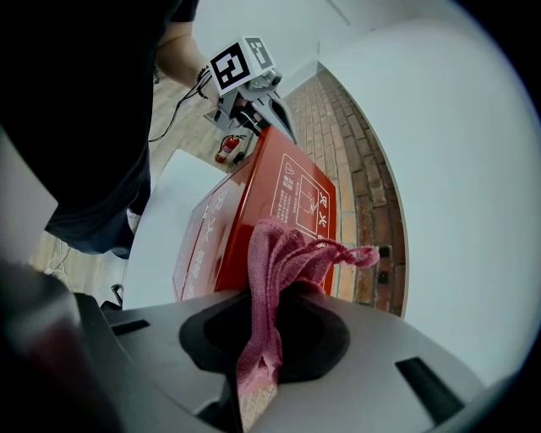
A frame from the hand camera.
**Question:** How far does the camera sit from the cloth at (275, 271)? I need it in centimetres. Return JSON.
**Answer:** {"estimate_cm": 9.7}

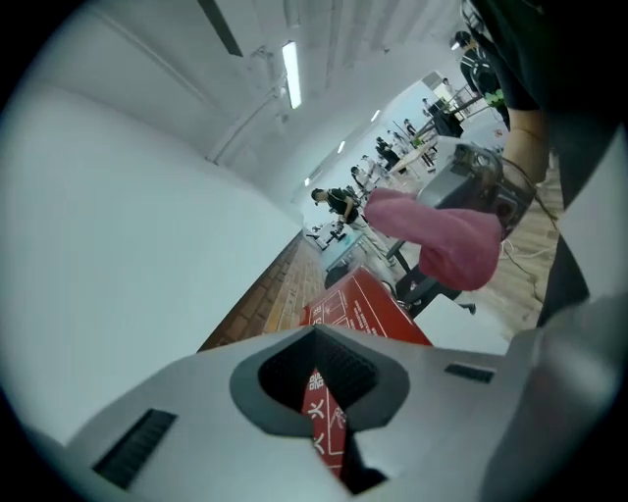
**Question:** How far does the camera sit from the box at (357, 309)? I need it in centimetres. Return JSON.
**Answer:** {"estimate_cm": 21.8}

